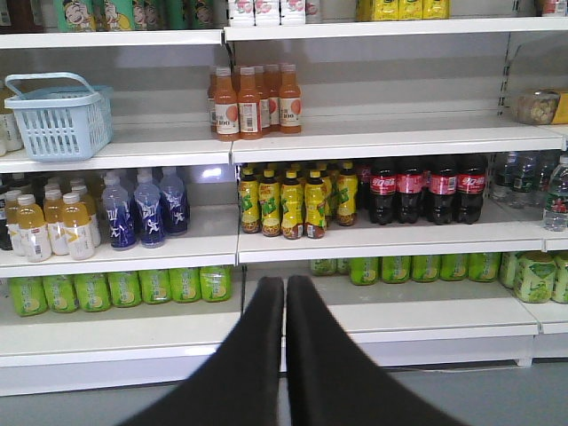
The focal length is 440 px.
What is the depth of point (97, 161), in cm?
111.7
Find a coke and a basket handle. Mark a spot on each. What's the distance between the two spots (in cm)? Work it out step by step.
Coke: pixel (383, 175), depth ≈ 132.9 cm
Basket handle: pixel (14, 77), depth ≈ 101.0 cm
Gap in the image plane ≈ 93.9 cm
Depth gap = 132.9 - 101.0 = 31.9 cm
Straight-line distance = √(gap in the image plane² + depth gap²) = √(93.9² + 31.9²) = 99.2 cm
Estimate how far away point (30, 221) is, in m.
1.181
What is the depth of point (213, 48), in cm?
137.8
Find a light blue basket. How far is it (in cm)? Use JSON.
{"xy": [64, 122], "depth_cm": 104.6}
